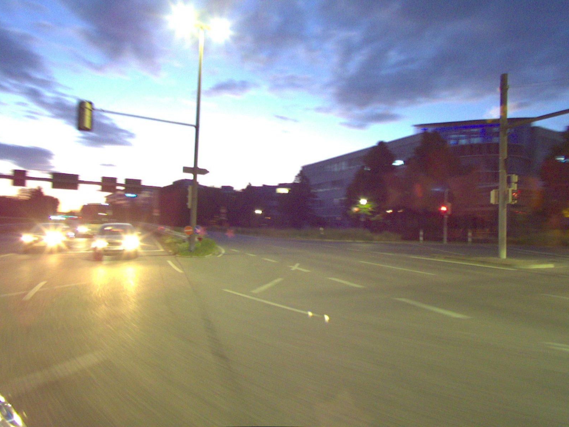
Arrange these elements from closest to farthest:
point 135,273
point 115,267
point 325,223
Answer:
point 135,273 < point 115,267 < point 325,223

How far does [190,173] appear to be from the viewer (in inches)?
679

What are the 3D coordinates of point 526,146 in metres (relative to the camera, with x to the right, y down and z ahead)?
(32.60, -8.85, 49.84)

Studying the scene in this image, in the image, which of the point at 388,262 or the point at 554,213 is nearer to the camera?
the point at 388,262

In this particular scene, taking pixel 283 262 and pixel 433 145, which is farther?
pixel 433 145

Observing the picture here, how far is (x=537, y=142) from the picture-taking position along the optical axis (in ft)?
168

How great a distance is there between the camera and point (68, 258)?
1537cm

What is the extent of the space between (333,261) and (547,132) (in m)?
52.6

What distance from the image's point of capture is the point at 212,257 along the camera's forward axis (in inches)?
654

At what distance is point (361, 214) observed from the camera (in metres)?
39.7

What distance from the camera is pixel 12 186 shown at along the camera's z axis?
1828 inches

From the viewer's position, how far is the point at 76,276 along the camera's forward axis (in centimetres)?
993

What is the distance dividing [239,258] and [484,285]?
9984 mm

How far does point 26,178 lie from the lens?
155 feet

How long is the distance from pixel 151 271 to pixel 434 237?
36849mm

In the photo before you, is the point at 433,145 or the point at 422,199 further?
the point at 433,145

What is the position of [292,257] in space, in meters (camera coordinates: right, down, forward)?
(0.35, 2.04, 16.86)

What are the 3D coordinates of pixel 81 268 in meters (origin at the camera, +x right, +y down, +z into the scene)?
(-7.07, 1.84, 11.98)

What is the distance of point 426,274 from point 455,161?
34.0 m

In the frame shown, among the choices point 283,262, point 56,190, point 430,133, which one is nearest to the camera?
point 283,262

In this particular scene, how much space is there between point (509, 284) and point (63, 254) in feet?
61.4

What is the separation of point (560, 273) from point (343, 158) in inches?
2434

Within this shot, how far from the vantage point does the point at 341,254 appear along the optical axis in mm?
19578
